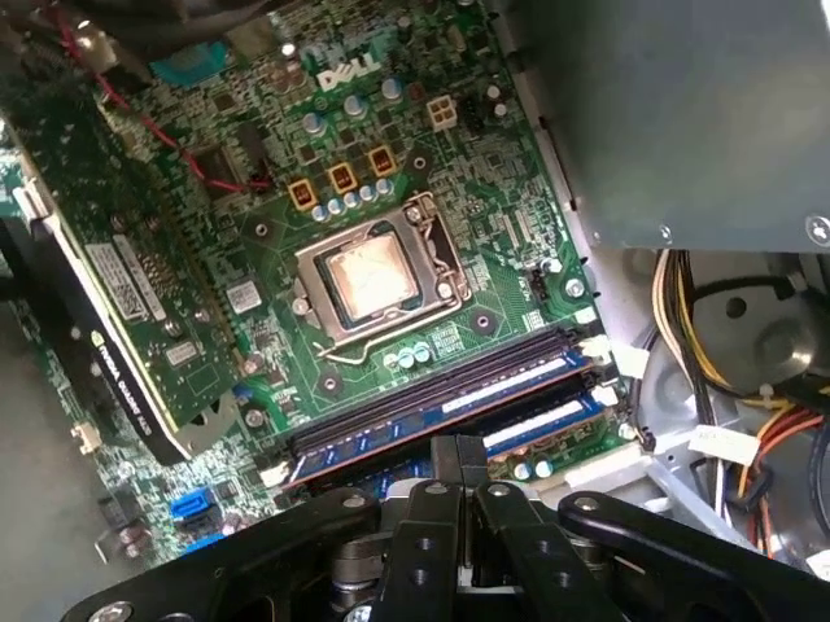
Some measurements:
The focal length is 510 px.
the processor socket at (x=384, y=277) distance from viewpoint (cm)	22.3
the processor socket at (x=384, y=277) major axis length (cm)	7.3
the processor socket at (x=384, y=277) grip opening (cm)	5.0
